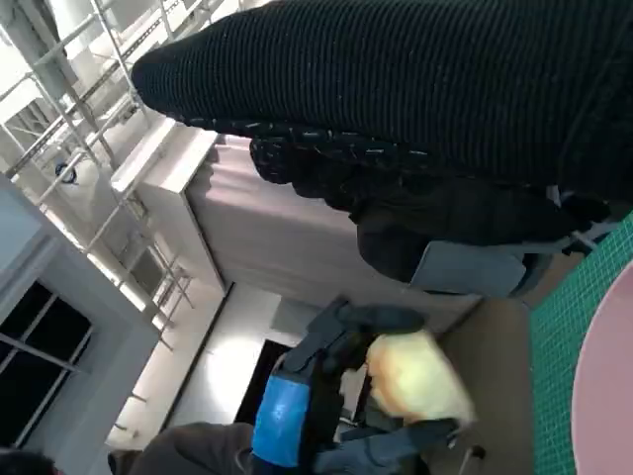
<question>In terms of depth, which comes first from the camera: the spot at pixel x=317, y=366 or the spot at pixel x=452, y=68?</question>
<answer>The spot at pixel x=452, y=68.</answer>
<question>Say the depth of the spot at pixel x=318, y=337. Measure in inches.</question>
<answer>11.4 in.</answer>
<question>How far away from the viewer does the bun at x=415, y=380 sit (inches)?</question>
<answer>10.9 in.</answer>
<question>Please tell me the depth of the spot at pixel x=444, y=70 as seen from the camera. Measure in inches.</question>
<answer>4.7 in.</answer>
